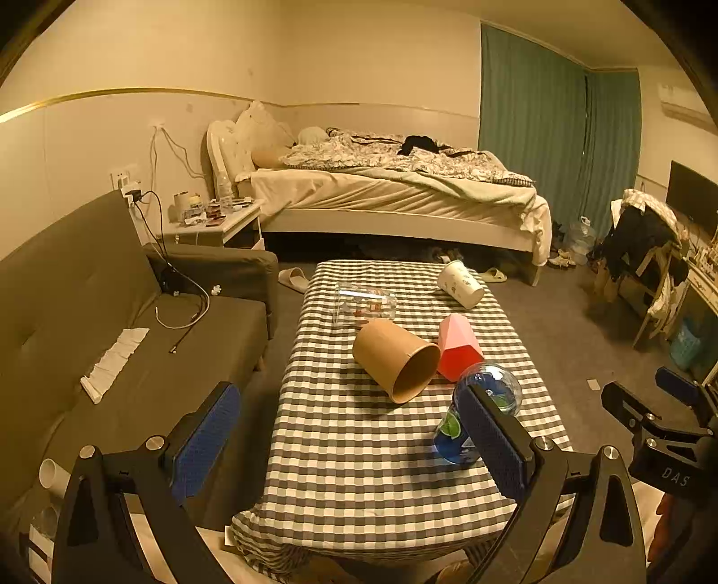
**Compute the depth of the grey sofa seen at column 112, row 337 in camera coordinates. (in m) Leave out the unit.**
0.658

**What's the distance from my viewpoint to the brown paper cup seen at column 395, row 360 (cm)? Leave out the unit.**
30.5

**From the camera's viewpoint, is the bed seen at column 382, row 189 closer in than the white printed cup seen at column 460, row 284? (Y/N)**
N

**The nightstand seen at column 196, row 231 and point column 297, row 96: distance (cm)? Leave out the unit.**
226.8

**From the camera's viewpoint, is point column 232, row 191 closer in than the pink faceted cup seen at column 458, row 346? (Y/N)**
N

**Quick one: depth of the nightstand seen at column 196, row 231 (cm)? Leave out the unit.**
101.6

